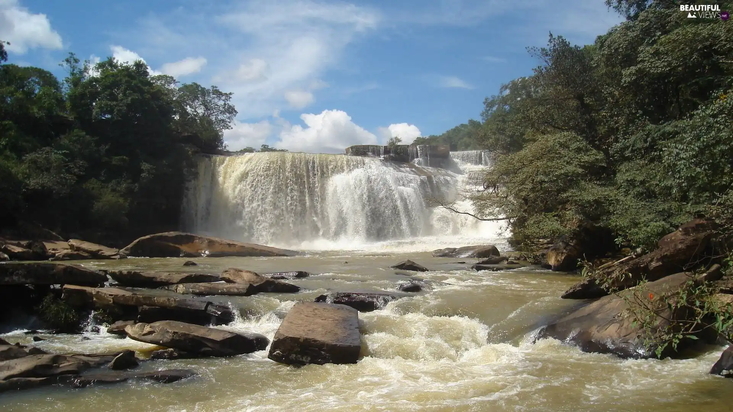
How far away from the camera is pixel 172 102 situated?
35.0 m

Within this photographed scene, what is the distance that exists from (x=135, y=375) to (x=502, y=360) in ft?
16.3

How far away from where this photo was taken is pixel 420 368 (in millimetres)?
6621

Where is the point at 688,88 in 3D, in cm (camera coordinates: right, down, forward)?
(945, -345, 1409)

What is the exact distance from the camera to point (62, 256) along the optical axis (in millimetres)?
17969

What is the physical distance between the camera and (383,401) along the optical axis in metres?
5.41

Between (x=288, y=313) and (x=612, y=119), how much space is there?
14526mm

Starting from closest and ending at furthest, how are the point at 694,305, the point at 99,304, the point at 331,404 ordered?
1. the point at 331,404
2. the point at 694,305
3. the point at 99,304

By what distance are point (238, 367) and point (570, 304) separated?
243 inches

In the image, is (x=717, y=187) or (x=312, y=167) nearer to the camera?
(x=717, y=187)

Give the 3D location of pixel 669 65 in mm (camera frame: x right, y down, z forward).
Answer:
(8610, -3983, 13656)

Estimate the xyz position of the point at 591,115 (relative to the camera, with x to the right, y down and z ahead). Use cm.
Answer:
(903, -365, 1930)

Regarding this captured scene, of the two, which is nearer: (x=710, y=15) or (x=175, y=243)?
(x=710, y=15)

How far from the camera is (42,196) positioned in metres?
22.5

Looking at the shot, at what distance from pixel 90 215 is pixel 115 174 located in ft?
12.1

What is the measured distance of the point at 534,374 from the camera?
20.4 ft

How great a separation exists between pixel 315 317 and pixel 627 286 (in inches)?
232

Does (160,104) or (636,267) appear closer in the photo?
(636,267)

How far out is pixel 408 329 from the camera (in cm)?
809

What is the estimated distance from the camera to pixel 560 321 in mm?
7961

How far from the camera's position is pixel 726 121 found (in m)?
9.42

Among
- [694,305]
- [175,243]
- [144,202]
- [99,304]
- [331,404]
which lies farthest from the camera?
[144,202]

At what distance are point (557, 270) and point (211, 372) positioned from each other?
1144 centimetres
